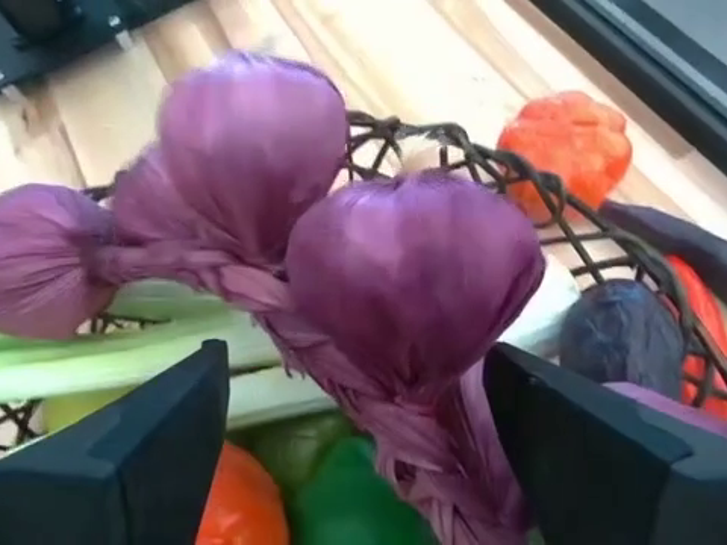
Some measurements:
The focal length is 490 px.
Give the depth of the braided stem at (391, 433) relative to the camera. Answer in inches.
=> 4 in.
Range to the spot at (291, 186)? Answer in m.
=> 0.12 m.
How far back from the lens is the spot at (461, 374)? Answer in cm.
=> 11 cm.
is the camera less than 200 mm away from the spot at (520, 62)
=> No.
